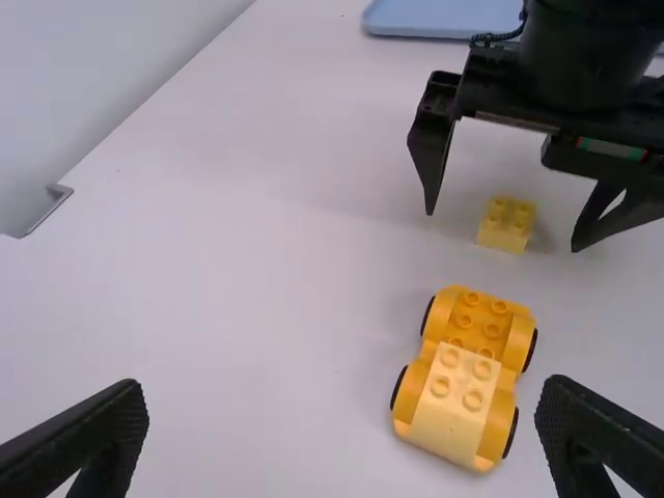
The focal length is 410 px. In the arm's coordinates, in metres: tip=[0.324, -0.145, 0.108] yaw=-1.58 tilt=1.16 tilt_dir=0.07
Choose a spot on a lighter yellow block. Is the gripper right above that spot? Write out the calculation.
Lighter yellow block: pixel (453, 399)
Going straight down, the gripper lands: below the image
Gap right in the image ≈ 0.034 m
Gap up in the image ≈ 0.035 m
Image right, in the arm's axes = (cos(yaw), sin(yaw)) = (cos(-1.58), sin(-1.58)) = (-0.009, -1.000)
Image up, in the arm's axes = (-sin(yaw), cos(yaw)) = (1.000, -0.009)
Move = gap right × image right + gap up × image up = 0.034 × (-0.009, -1.000) + 0.035 × (1.000, -0.009) = (0.035, -0.034) m
New position = tip + move = (0.324, -0.145) + (0.035, -0.034) = (0.359, -0.179) m
Distance to move = √(0.035² + (-0.034)²) = 0.049 m
Lined up (within 0.02 m)? 0.049 ≥ 0.02, so no
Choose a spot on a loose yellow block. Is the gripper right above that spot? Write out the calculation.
Loose yellow block: pixel (506, 223)
Going straight down, the gripper lands: below the image
Gap right in the image ≈ 0.091 m
Gap up in the image ≈ 0.158 m
Image right, in the arm's axes = (cos(yaw), sin(yaw)) = (cos(-1.58), sin(-1.58)) = (-0.009, -1.000)
Image up, in the arm's axes = (-sin(yaw), cos(yaw)) = (1.000, -0.009)
Move = gap right × image right + gap up × image up = 0.091 × (-0.009, -1.000) + 0.158 × (1.000, -0.009) = (0.157, -0.092) m
New position = tip + move = (0.324, -0.145) + (0.157, -0.092) = (0.481, -0.237) m
Distance to move = √(0.157² + (-0.092)²) = 0.182 m
Lined up (within 0.02 m)? 0.182 ≥ 0.02, so no
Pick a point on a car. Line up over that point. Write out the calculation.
Car: pixel (480, 321)
Going straight down, the gripper lands: below the image
Gap right in the image ≈ 0.057 m
Gap up in the image ≈ 0.085 m
Image right, in the arm's axes = (cos(yaw), sin(yaw)) = (cos(-1.58), sin(-1.58)) = (-0.009, -1.000)
Image up, in the arm's axes = (-sin(yaw), cos(yaw)) = (1.000, -0.009)
Move = gap right × image right + gap up × image up = 0.057 × (-0.009, -1.000) + 0.085 × (1.000, -0.009) = (0.084, -0.058) m
New position = tip + move = (0.324, -0.145) + (0.084, -0.058) = (0.408, -0.203) m
Distance to move = √(0.084² + (-0.058)²) = 0.102 m
Lined up already (within 0.02 m)? 0.102 ≥ 0.02, so no
